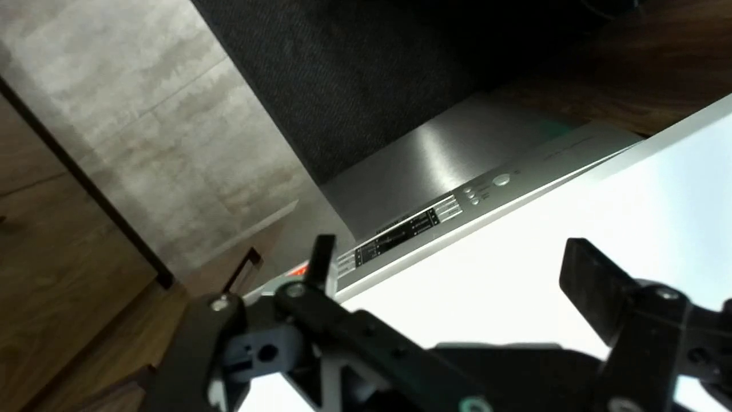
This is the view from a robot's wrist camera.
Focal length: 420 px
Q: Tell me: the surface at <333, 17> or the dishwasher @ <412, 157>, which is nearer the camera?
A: It's the dishwasher @ <412, 157>.
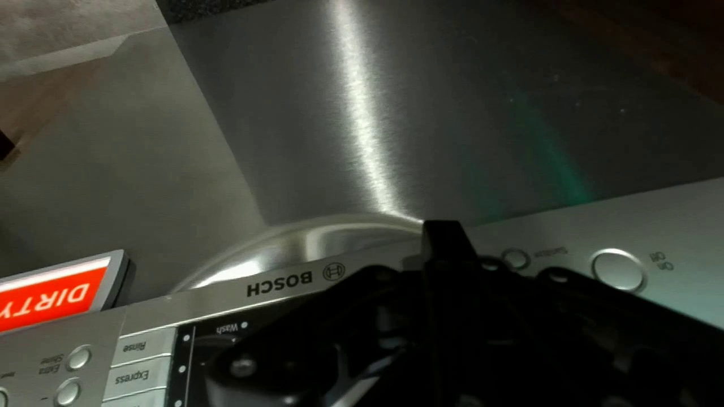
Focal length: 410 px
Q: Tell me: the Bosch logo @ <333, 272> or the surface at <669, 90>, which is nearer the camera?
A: It's the Bosch logo @ <333, 272>.
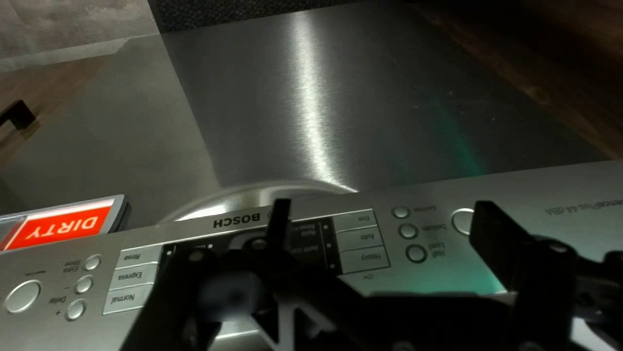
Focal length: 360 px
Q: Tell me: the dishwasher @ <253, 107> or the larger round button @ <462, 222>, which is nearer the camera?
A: It's the larger round button.
